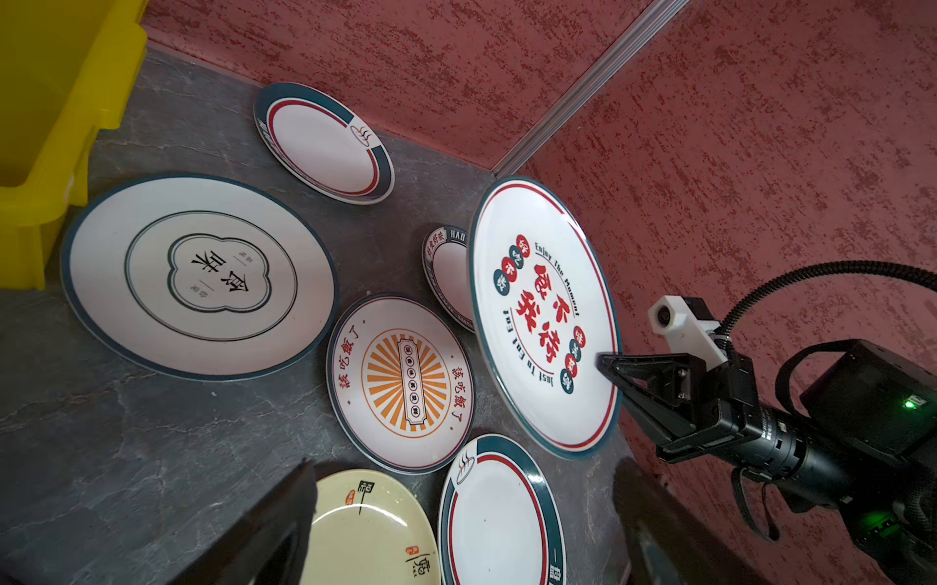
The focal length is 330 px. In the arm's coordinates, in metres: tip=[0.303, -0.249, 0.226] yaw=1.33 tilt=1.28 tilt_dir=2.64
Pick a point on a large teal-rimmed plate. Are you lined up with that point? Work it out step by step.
Large teal-rimmed plate: pixel (541, 301)
Spot straight below the gripper: (247, 549)
Offset right in the image ≈ 0.116 m
Offset up in the image ≈ 0.144 m
Image right, in the arm's axes = (cos(yaw), sin(yaw)) = (cos(1.33), sin(1.33)) = (0.238, 0.971)
Image up, in the arm's axes = (-sin(yaw), cos(yaw)) = (-0.971, 0.238)
Move = offset right · image right + offset up · image up = 0.116 · (0.238, 0.971) + 0.144 · (-0.971, 0.238) = (-0.112, 0.147) m
New position = tip + move = (0.303, -0.249) + (-0.112, 0.147) = (0.191, -0.102) m
Distance to move = √((-0.112)² + 0.147²) = 0.185 m
Lined up (within 0.02 m)? 0.185 ≥ 0.02, so no
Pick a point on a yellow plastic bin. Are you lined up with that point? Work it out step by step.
Yellow plastic bin: pixel (79, 71)
Spot straight below the gripper: (247, 549)
Offset right in the image ≈ -0.192 m
Offset up in the image ≈ 0.194 m
Image right, in the arm's axes = (cos(yaw), sin(yaw)) = (cos(1.33), sin(1.33)) = (0.238, 0.971)
Image up, in the arm's axes = (-sin(yaw), cos(yaw)) = (-0.971, 0.238)
Move = offset right · image right + offset up · image up = -0.192 · (0.238, 0.971) + 0.194 · (-0.971, 0.238) = (-0.234, -0.140) m
New position = tip + move = (0.303, -0.249) + (-0.234, -0.140) = (0.069, -0.389) m
Distance to move = √((-0.234)² + (-0.140)²) = 0.273 m
Lined up (within 0.02 m)? 0.273 ≥ 0.02, so no
